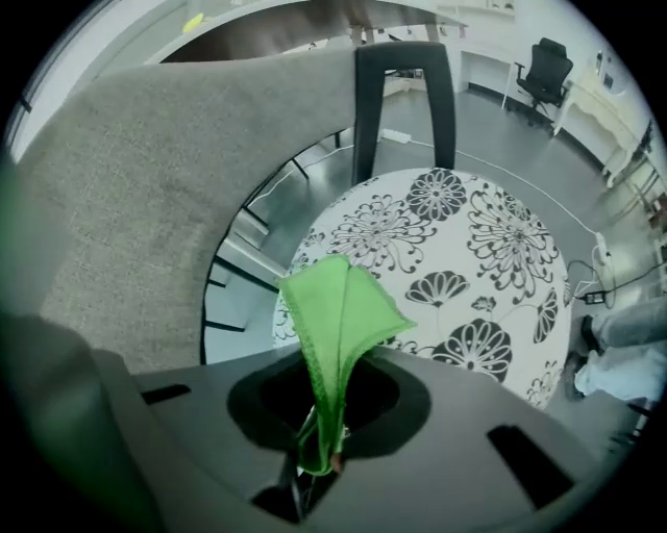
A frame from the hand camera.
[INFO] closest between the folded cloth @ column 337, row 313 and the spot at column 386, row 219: folded cloth @ column 337, row 313
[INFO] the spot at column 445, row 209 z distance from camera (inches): 7
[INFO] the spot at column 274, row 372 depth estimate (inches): 4
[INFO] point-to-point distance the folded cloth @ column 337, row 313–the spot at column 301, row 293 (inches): 1
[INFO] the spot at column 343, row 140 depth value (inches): 42
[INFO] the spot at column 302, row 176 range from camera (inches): 40
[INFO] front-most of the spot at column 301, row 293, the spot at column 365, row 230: spot at column 301, row 293
